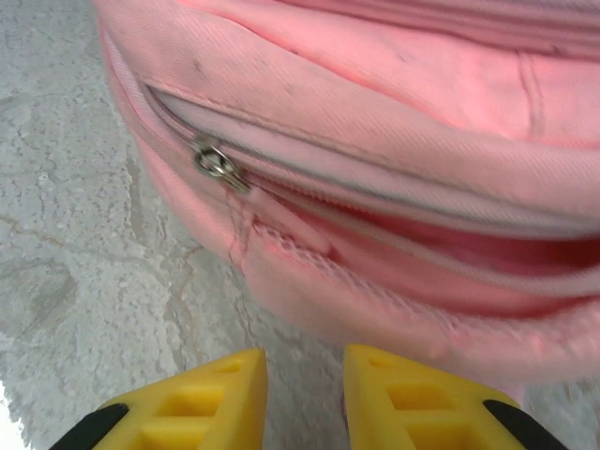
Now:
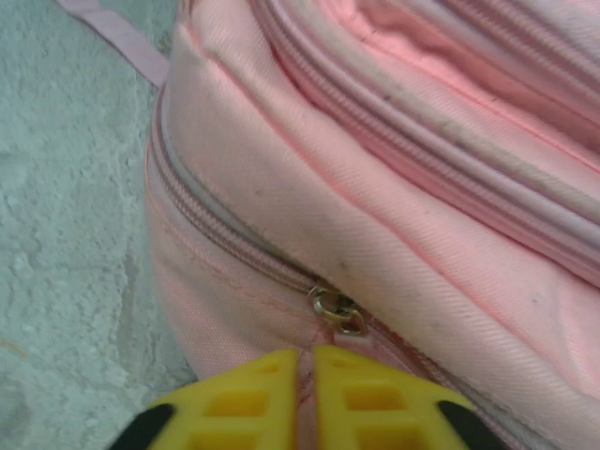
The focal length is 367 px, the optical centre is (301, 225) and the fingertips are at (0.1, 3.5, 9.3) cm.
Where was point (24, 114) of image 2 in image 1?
[16, 62]
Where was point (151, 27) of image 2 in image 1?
out of view
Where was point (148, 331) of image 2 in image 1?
[157, 214]
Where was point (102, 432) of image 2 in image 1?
[133, 290]
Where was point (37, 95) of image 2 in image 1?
[22, 42]
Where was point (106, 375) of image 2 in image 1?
[128, 251]
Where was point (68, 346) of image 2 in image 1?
[94, 234]
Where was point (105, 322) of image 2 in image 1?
[119, 213]
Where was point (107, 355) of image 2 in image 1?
[126, 237]
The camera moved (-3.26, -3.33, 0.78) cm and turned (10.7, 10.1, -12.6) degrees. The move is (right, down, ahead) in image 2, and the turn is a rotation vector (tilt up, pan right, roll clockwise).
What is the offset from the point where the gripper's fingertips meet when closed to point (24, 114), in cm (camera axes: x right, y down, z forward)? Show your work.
Match in image 1: (16, 62)
Lens distortion: small
Without the rotation = (16, 62) rotated by (-10.7, -10.1, 12.6) degrees = (-32, 52)
Disparity in y = 52 - 114 = -62 px
Pixels from centre = 52 - 225 = -173 px
Depth = (focal length · move down - pixels from centre · move ahead) / disparity = (367 · (-3.33) - (-173) · 0.78) / (-62) = (-1222.11 - (-134.94)) / (-62) = -1087.17 / (-62) = 17.5 cm
Right of the camera ≈ -13.4 cm
Down from the camera ≈ -5.3 cm
From the fingertips = (right, down, depth) - fingertips = (-13.4, -5.3, 17.5) - (0.1, 3.5, 9.3) = (-13.5, -8.8, 8.2) cm
Would the fingertips close on that exact spot? no
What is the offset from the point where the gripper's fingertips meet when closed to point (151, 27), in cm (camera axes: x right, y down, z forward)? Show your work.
Match in image 1: out of view, so can't triangulate
Estimated depth ≈ 25.1 cm
Right of the camera ≈ -10.4 cm
Down from the camera ≈ -13.7 cm
From the fingertips = (right, down, depth) - fingertips = (-10.4, -13.7, 25.1) - (0.1, 3.5, 9.3) = (-10.5, -17.2, 15.8) cm
Would the fingertips close on that exact spot? no
